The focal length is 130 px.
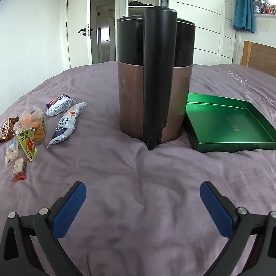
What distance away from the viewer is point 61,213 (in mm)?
64

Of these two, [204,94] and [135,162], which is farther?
[204,94]

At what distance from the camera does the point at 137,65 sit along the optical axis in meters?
0.17

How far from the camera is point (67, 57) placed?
1.66 m

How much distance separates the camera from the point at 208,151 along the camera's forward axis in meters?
0.21

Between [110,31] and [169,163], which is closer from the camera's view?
[169,163]

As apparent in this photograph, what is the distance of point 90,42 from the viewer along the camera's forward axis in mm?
1197

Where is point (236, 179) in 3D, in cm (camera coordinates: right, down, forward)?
(14.6, 6.1, 15.3)

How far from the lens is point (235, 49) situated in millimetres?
1112

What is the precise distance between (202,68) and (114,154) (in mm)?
925

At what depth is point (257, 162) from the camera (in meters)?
0.17

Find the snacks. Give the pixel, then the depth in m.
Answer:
(32, 130), 0.188 m

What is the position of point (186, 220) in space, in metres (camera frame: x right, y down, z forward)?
(0.053, 0.090, 0.120)

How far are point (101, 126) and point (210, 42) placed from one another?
65.49 inches

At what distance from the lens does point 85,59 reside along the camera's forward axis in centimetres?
136.7

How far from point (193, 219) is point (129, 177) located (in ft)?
0.32

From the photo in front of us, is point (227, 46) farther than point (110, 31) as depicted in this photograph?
No

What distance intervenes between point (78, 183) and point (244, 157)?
0.26 meters

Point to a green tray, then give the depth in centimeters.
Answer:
(232, 125), 28.8 centimeters
